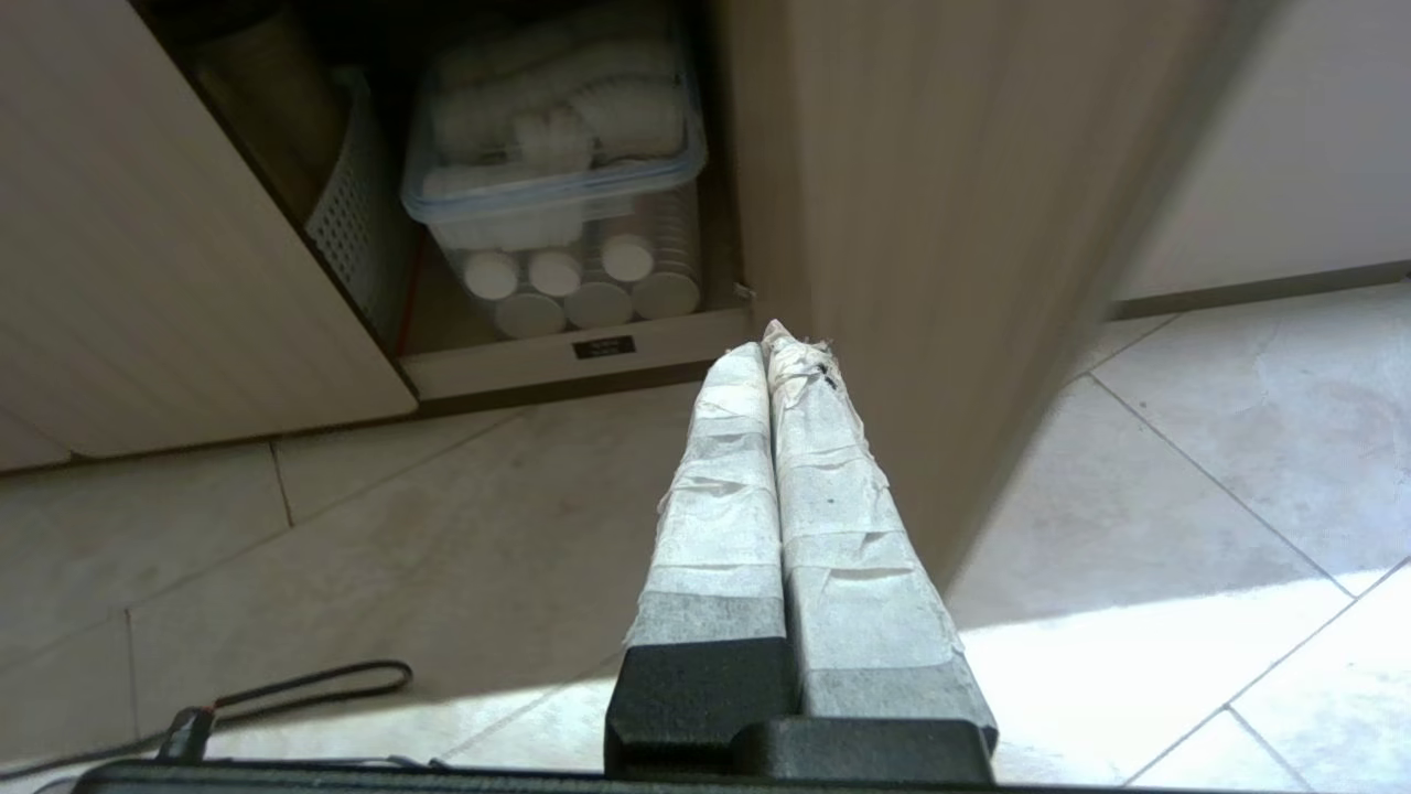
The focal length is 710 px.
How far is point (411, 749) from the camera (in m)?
0.682
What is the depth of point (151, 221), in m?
0.594
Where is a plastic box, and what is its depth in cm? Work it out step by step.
Position in the image: (556, 150)
Edge pixels: (402, 198), (704, 149)
Size in pixels = sqrt((704 - 402)**2 + (198 - 149)**2) = 306 px
Actual size ~ 29.7 cm
Distance = focal length * actual size / size in pixels = 710 * 29.7 / 306 = 68.9 cm
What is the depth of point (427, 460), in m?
0.874
